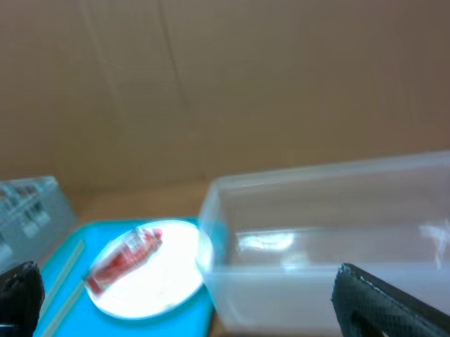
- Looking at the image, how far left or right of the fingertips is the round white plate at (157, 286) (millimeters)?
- Left by 43 millimeters.
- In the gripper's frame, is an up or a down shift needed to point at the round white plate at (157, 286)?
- Down.
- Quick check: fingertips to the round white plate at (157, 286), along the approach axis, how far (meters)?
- 0.24 meters.
